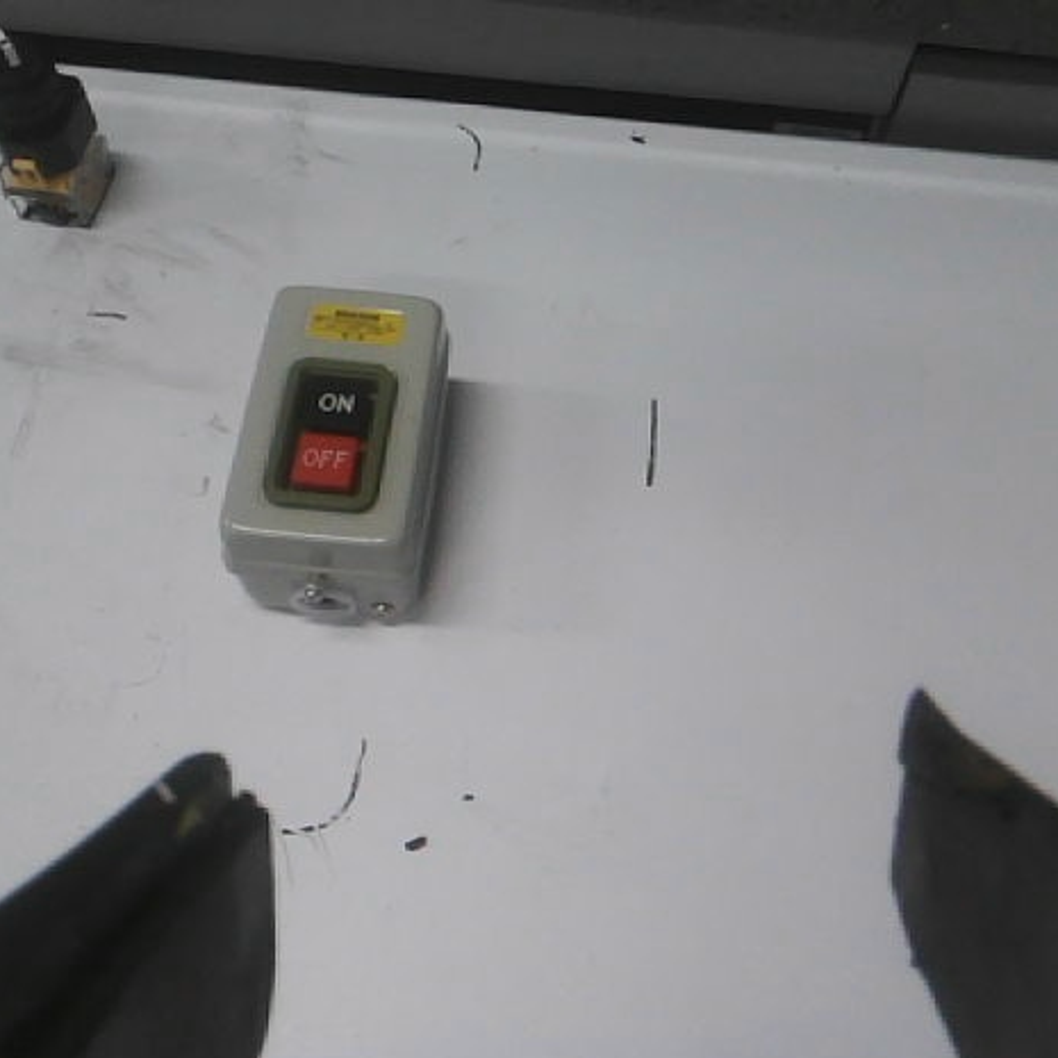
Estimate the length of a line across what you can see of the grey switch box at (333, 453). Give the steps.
Actual size ≈ 10.6 cm
Edges: (313, 618), (354, 291)
Size in pixels = √((354 − 313)² + (618 − 291)²) = 330 px
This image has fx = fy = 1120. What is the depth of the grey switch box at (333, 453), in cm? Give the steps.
Depth = focal length × actual size ÷ size in pixels = 1120 × 10.6 ÷ 330 = 36.0 cm
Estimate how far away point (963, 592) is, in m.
0.379
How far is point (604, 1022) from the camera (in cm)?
30.7
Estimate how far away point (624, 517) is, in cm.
38.7
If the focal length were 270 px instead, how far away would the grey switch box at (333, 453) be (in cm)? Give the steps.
Depth = focal length × actual size ÷ size in pixels = 270 × 10.6 ÷ 330 = 8.7 cm
